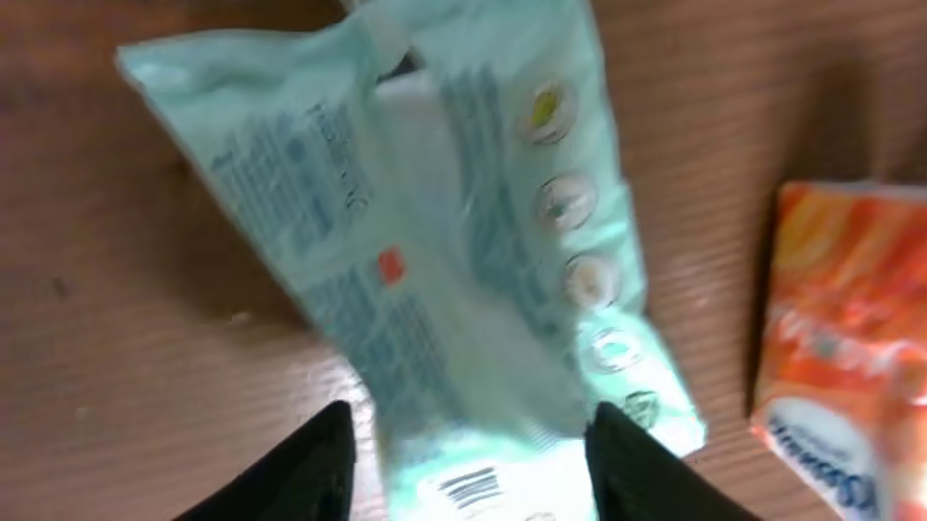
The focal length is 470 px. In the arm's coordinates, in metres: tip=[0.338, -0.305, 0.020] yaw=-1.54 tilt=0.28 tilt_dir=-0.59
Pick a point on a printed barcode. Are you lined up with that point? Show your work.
Printed barcode: pixel (471, 489)
Where the gripper would land: (461, 427)
Gap right in the image ≈ 0.002 m
Gap up in the image ≈ -0.014 m
Image right, in the arm's axes = (cos(yaw), sin(yaw)) = (cos(-1.54), sin(-1.54)) = (0.031, -1.000)
Image up, in the arm's axes = (-sin(yaw), cos(yaw)) = (1.000, 0.031)
Move = gap right × image right + gap up × image up = 0.002 × (0.031, -1.000) + (-0.014) × (1.000, 0.031) = (-0.014, -0.002) m
New position = tip + move = (0.338, -0.305) + (-0.014, -0.002) = (0.324, -0.307) m
Distance to move = √((-0.014)² + (-0.002)²) = 0.014 m
Lined up (within 0.02 m)? 0.014 < 0.02, so yes
